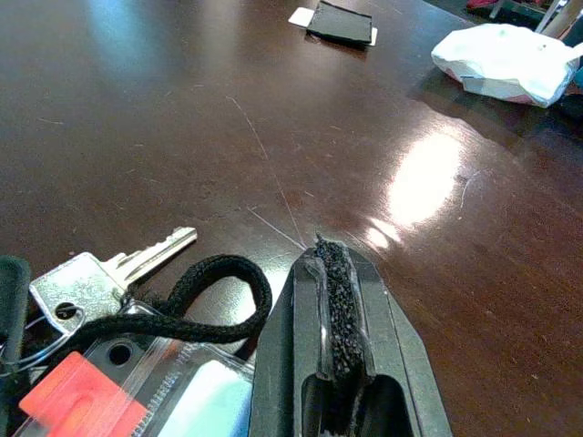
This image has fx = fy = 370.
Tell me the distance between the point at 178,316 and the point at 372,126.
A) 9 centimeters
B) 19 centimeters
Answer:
B)
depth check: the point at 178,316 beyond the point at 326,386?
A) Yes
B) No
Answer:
A)
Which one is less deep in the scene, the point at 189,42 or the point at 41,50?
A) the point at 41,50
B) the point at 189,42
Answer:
A)
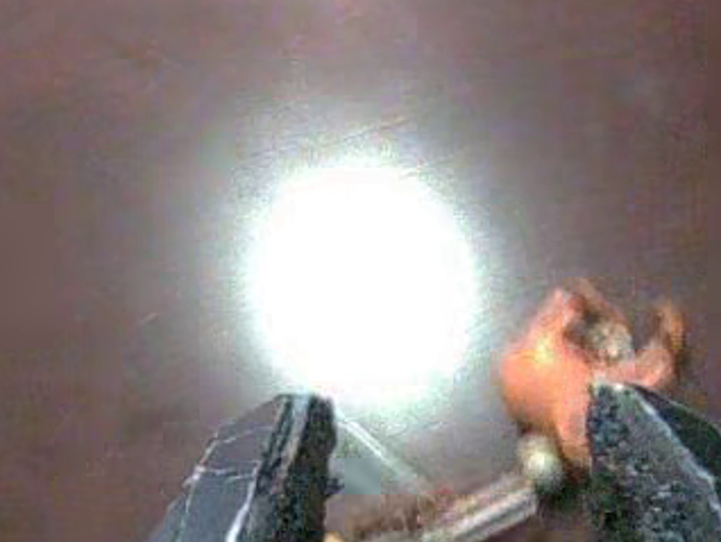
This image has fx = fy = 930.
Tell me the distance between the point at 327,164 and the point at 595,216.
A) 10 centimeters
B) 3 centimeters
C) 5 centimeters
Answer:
C)
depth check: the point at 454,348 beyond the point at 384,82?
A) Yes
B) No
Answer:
B)
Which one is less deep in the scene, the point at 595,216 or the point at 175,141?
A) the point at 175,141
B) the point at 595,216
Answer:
B)
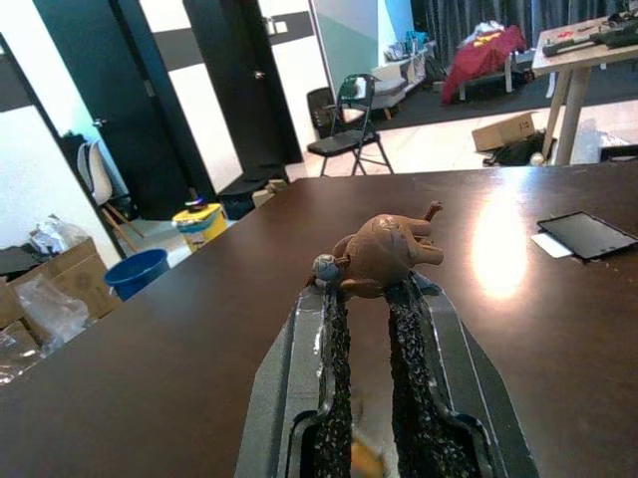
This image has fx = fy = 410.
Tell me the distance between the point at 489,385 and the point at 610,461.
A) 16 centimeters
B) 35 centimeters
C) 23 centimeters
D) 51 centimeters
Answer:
C)
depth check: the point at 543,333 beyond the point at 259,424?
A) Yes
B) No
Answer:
A)
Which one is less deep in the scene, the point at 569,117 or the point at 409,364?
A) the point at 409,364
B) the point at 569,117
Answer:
A)
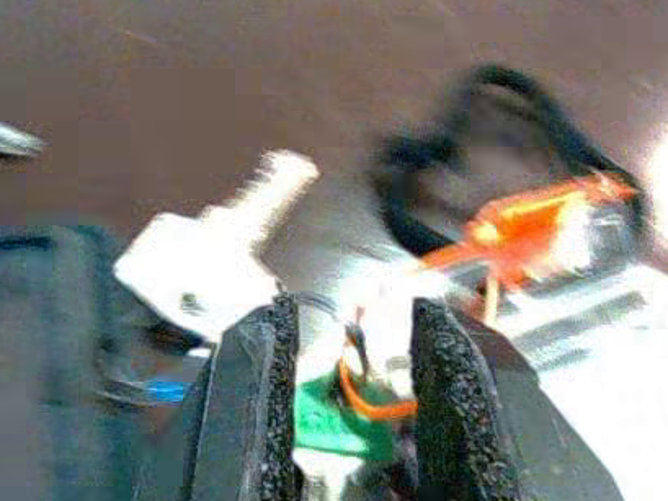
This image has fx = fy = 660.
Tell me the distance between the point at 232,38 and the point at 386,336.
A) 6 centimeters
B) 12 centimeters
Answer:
B)
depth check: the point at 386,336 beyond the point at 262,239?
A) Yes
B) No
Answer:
B)
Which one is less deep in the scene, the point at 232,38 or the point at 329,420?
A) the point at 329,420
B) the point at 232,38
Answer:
A)
